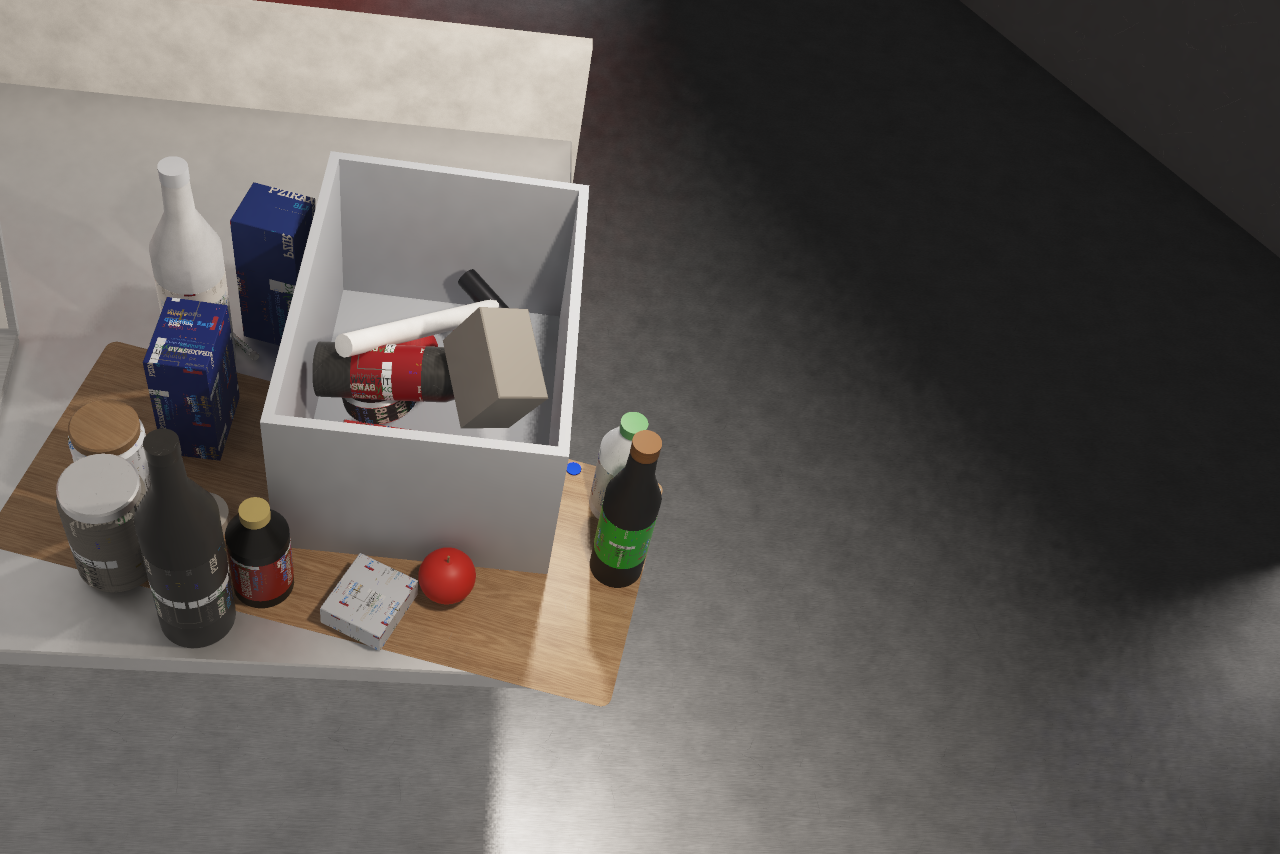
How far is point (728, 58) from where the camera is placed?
10.859 ft

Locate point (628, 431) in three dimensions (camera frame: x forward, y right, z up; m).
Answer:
(1.433, -0.012, -0.005)

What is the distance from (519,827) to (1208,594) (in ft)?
4.495

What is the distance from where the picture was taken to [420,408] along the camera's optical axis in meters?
1.600

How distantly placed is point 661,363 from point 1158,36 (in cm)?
153.5

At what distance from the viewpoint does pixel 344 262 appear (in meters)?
1.660

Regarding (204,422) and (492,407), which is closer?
(492,407)

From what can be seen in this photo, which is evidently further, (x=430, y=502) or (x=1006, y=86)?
(x=1006, y=86)

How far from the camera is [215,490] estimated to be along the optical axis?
1.490 meters

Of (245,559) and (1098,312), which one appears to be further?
(1098,312)

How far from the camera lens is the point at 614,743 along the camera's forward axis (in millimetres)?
2139

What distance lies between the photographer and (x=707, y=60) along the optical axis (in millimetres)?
3292

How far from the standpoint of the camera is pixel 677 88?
3.205m

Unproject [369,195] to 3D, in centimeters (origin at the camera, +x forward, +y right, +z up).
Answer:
(157.2, -31.9, 27.3)

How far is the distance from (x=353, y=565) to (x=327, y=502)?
0.259 feet

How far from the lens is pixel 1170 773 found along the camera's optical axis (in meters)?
2.258

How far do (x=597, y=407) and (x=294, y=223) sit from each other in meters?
1.127
